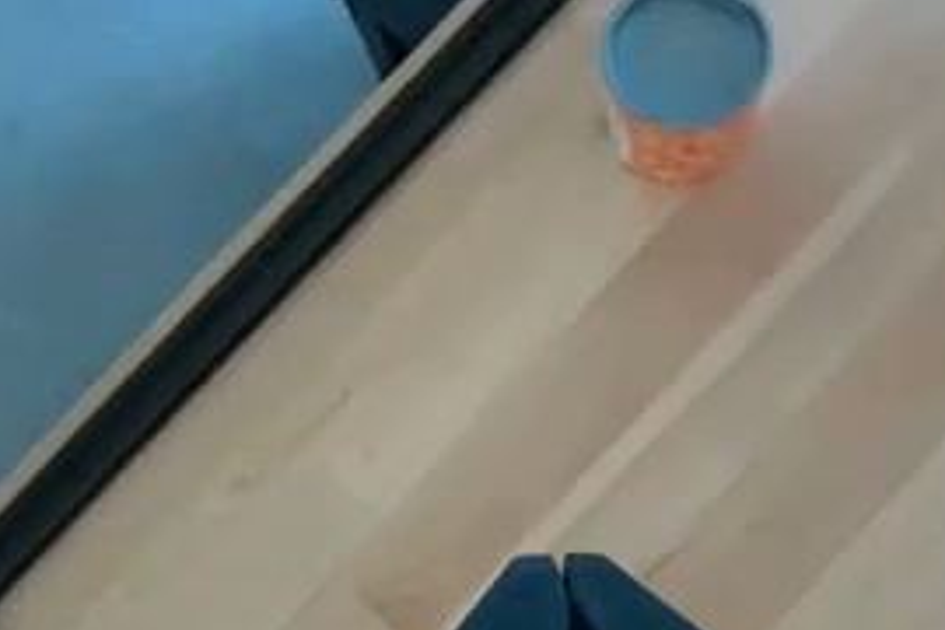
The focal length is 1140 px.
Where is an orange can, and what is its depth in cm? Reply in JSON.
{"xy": [691, 33], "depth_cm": 43.3}
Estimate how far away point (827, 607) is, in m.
0.44
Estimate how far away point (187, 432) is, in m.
0.49
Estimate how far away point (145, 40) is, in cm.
150.3
